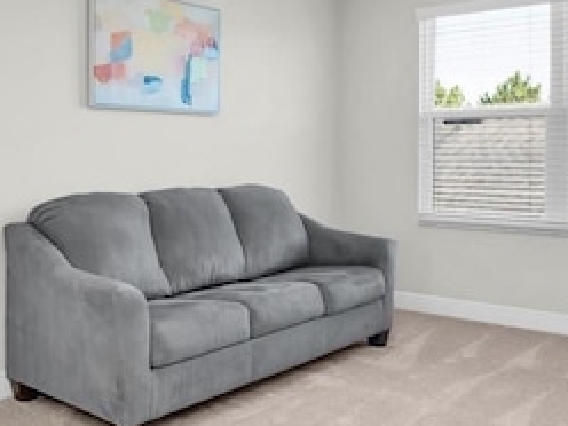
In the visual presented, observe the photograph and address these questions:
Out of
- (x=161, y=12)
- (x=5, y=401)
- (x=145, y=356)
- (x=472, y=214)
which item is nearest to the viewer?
(x=145, y=356)

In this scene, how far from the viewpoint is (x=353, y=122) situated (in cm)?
551

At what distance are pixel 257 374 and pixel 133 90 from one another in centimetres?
163

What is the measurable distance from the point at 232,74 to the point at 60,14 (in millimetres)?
1332

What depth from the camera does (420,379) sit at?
3739 millimetres

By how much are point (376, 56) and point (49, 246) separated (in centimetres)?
301

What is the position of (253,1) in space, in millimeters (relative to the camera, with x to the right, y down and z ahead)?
(-206, -1391, 4746)

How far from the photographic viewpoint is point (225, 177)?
4630 mm

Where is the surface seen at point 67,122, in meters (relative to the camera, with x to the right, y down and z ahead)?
(-1.08, -0.46, 3.63)

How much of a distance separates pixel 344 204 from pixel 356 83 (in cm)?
91

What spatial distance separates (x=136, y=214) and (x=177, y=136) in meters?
0.77

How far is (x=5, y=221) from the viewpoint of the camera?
3396mm

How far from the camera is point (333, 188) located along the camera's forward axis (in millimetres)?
5590

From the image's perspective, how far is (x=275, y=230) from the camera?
174 inches

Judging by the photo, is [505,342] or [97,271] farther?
[505,342]

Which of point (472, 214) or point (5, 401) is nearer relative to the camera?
point (5, 401)

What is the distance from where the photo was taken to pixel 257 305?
341 cm

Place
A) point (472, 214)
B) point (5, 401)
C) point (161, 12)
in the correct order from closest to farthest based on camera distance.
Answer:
point (5, 401) → point (161, 12) → point (472, 214)

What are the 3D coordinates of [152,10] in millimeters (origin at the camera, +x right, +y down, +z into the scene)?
(-727, -1118, 3971)

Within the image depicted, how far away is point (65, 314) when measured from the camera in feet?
9.96

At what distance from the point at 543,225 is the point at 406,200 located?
0.96 metres

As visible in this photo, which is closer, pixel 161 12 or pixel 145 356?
pixel 145 356

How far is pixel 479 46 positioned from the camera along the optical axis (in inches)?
192
